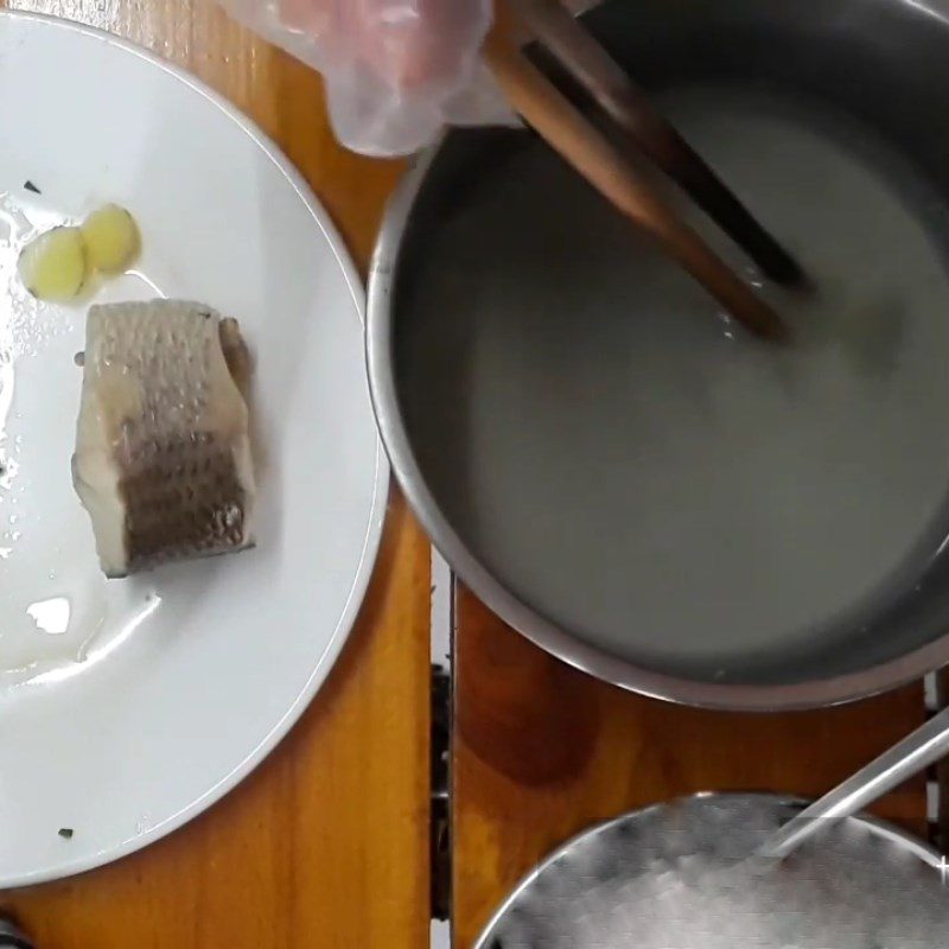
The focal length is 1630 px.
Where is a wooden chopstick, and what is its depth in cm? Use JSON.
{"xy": [621, 183], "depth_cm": 47.1}
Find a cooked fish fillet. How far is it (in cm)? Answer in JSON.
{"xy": [163, 435], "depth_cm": 55.7}
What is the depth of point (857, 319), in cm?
55.1
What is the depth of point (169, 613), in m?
0.557
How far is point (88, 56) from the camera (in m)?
0.563
